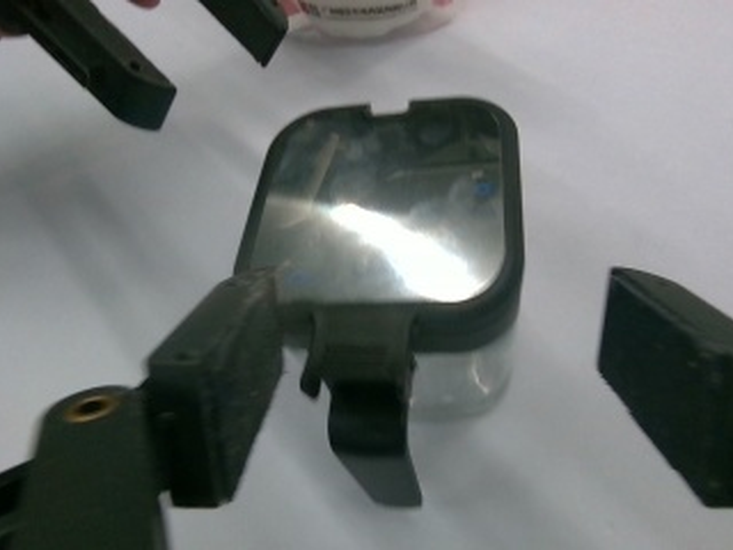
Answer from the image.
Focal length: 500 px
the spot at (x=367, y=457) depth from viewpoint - 11.9 cm.
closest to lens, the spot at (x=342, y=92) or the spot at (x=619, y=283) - The spot at (x=619, y=283).
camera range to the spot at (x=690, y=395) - 7.1 cm.
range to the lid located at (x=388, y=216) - 13.3 cm.
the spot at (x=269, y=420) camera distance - 20.1 cm.
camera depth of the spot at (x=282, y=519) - 18.1 cm.
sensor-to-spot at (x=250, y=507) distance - 18.6 cm.
